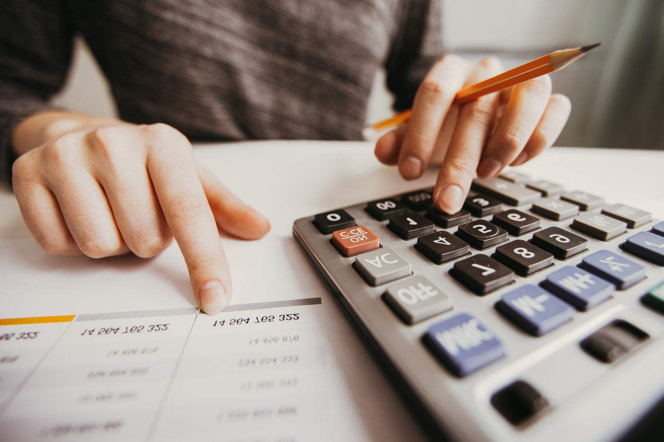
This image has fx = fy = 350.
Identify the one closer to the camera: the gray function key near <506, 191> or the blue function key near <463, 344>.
The blue function key
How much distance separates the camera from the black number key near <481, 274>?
Approx. 8.2 centimetres
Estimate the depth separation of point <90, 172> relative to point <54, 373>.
Approx. 2.6 centimetres
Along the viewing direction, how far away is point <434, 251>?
Approx. 9.0 centimetres
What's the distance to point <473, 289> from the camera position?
Approx. 8.0 centimetres
